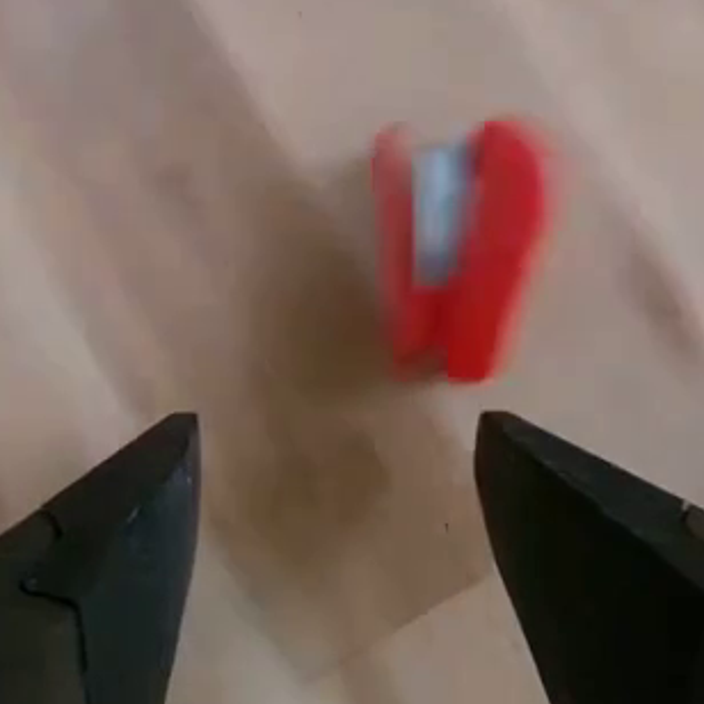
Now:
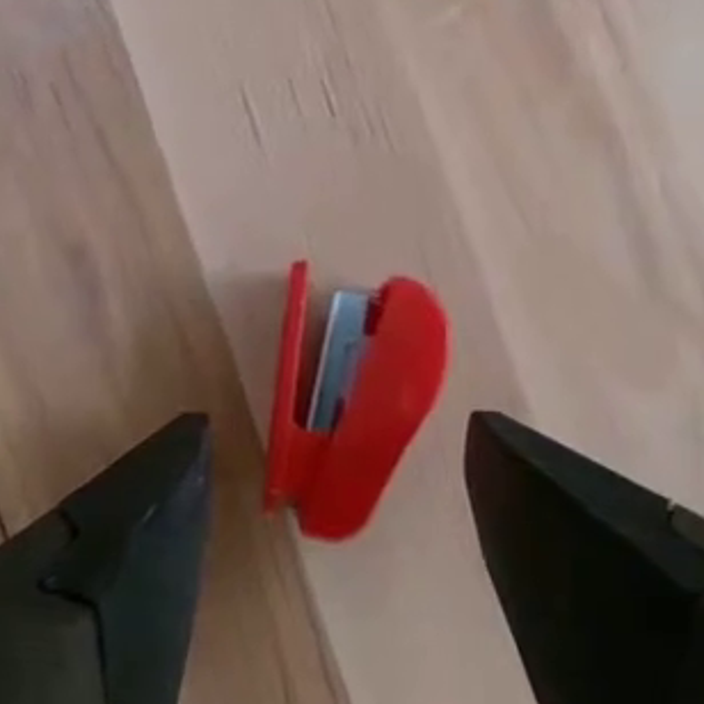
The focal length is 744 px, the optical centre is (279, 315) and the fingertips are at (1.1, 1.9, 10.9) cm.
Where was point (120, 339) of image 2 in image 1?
[228, 248]
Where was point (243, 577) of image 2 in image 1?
[388, 434]
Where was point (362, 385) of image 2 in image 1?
[472, 229]
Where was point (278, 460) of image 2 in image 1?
[397, 321]
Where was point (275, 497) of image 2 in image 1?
[403, 353]
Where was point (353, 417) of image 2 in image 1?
[467, 262]
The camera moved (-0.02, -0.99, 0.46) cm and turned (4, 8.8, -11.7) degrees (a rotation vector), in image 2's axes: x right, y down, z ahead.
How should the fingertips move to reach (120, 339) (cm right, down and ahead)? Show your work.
Same point in image 1: (228, 248)
Lens distortion: small
Without the rotation = (228, 248) rotated by (-4, -8.8, 11.7) degrees = (122, 278)
Shift in y = 278 - 339 = -61 px
Pixels from centre = 278 - 315 = -37 px
Depth = (focal length * move down - pixels from centre * move ahead) / shift = (744 * (-0.99) - (-37) * 0.46) / (-61) = (-736.56 - (-17.02)) / (-61) = -719.54 / (-61) = 11.8 cm
Right of the camera = (x - centre x) * depth / focal length = (120 - 279) * 11.8 / 744 = -2.5 cm
Down from the camera = (y - centre y) * depth / focal length = (339 - 315) * 11.8 / 744 = 0.4 cm
Offset = (right, down, depth) - fingertips = (-2.5, 0.4, 11.8) - (1.1, 1.9, 10.9) = (-3.6, -1.5, 0.9) cm
If I closed now, would that point be between the fingertips? maybe
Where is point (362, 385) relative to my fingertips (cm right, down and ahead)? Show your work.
Same point in image 1: (472, 229)
Lens distortion: small
Without the rotation = (472, 229) rotated by (-4, -8.8, 11.7) degrees = (362, 311)
Shift in y = 311 - 385 = -74 px
Pixels from centre = 311 - 315 = -4 px
Depth = (focal length * move down - pixels from centre * move ahead) / shift = (744 * (-0.99) - (-4) * 0.46) / (-74) = (-736.56 - (-1.84)) / (-74) = -734.72 / (-74) = 9.9 cm
Right of the camera = (x - centre x) * depth / focal length = (362 - 279) * 9.9 / 744 = 1.1 cm
Down from the camera = (y - centre y) * depth / focal length = (385 - 315) * 9.9 / 744 = 0.9 cm
Offset = (right, down, depth) - fingertips = (1.1, 0.9, 9.9) - (1.1, 1.9, 10.9) = (0.0, -1.0, -1.0) cm
If I closed now, would that point be between the fingertips? maybe
